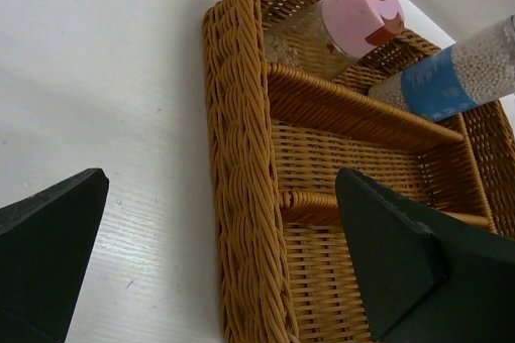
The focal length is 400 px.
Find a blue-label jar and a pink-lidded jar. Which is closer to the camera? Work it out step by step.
Blue-label jar: at (467, 68), depth ≈ 32.2 cm
Pink-lidded jar: at (350, 22), depth ≈ 24.7 cm
Compare the depths: 24.7 < 32.2
Closer to the camera: pink-lidded jar
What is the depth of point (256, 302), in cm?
20.5
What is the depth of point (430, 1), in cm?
62.7
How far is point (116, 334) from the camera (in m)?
0.201
